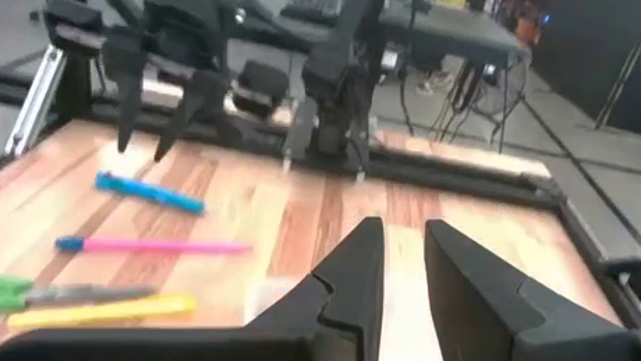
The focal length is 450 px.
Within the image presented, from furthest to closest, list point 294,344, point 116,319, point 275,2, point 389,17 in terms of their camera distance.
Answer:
point 275,2 > point 389,17 > point 116,319 > point 294,344

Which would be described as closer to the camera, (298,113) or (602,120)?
(298,113)

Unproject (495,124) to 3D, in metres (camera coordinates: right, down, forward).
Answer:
(1.400, -0.446, 3.482)

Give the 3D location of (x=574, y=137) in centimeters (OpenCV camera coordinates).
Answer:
(210.8, -35.6, 354.1)

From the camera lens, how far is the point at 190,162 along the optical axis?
626 mm

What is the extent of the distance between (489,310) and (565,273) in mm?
572

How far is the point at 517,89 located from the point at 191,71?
4.198 metres

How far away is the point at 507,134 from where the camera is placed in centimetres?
340.5

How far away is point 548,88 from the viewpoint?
4609 mm

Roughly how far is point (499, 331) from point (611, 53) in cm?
454.8

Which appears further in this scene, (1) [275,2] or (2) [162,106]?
(1) [275,2]

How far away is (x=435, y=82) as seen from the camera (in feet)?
11.931

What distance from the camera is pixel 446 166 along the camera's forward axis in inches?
27.95

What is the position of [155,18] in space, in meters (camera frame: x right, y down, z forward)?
(-0.127, -0.126, 0.355)

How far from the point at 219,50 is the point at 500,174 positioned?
1.715 feet

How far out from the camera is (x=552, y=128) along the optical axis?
3617 mm

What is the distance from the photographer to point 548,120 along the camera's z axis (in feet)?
12.460

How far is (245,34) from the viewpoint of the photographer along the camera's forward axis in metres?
1.098

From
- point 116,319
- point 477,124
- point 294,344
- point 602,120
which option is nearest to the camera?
point 294,344

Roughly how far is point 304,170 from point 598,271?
412 mm

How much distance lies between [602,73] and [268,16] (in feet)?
12.473

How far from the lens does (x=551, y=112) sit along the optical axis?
3.993 meters

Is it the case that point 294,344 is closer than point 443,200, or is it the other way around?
point 294,344
